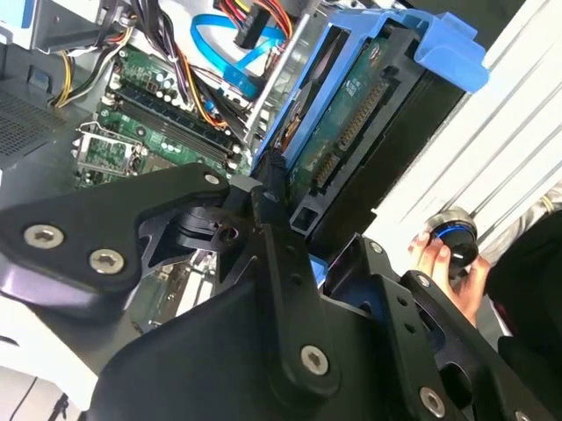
A string stretched from point column 477, row 96 to point column 285, row 231 would measure 39.2 cm.
For point column 437, row 376 versus point column 477, row 96, the deeper object is point column 477, row 96.
From the lens, point column 285, row 231 is about 9.6 cm away.
How much farther point column 91, row 163 is than point column 183, row 325 from the camera: 34.2 cm.
